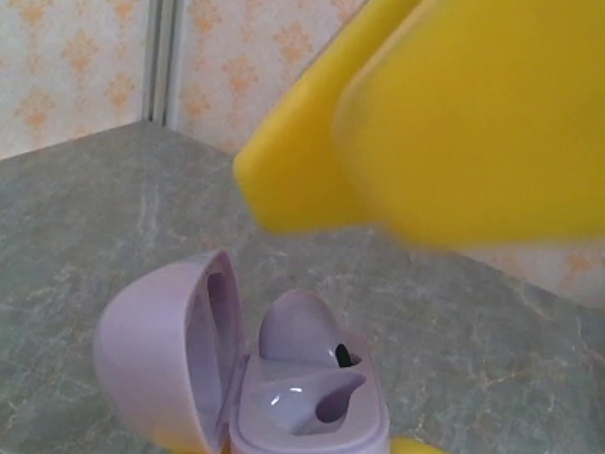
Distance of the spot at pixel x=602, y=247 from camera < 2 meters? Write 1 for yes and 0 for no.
1

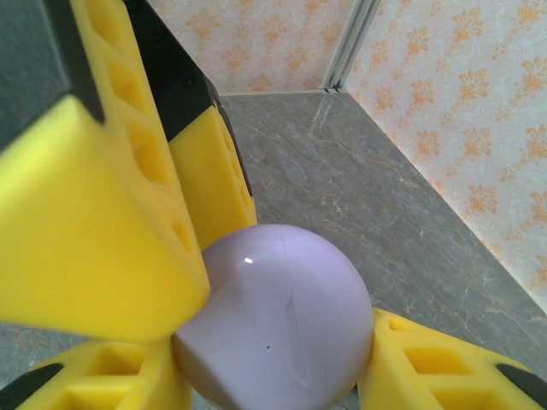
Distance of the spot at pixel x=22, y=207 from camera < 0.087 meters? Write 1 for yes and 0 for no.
1

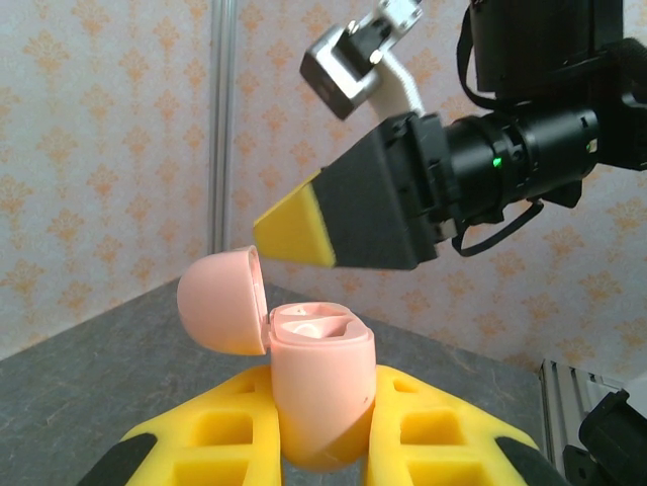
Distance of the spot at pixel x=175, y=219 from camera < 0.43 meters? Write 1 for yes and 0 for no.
0

